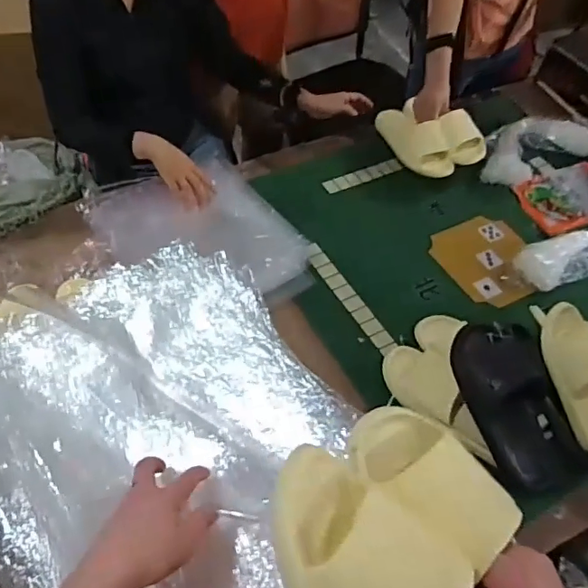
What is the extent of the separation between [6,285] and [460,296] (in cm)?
92.5

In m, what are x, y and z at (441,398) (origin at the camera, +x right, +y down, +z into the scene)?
(0.251, 0.188, 0.914)

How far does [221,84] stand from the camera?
1.449 meters

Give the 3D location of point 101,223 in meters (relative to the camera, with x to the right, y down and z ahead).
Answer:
(-0.427, -0.150, 1.091)

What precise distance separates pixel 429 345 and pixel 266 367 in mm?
485

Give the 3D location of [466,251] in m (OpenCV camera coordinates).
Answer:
(0.395, -0.093, 1.257)

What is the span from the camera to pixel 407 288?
1126mm

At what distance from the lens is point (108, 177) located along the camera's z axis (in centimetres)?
127.7

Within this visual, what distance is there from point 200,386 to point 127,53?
923mm

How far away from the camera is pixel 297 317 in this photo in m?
1.019

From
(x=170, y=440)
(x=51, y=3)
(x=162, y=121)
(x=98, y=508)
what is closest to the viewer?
(x=98, y=508)

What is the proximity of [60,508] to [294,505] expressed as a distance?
11.15 inches

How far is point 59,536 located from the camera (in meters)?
0.468

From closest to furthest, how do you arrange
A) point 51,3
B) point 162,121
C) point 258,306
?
1. point 258,306
2. point 51,3
3. point 162,121

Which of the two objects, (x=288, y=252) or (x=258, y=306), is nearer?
(x=258, y=306)

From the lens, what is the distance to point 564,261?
1216mm

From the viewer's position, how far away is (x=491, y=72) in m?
1.679

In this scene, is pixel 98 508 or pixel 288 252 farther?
pixel 288 252

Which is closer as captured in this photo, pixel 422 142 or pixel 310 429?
pixel 310 429

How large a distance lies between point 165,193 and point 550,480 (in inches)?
38.06

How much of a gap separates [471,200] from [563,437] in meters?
0.650

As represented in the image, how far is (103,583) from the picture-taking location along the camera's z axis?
36.3 cm

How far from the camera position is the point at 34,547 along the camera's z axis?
1.561 ft
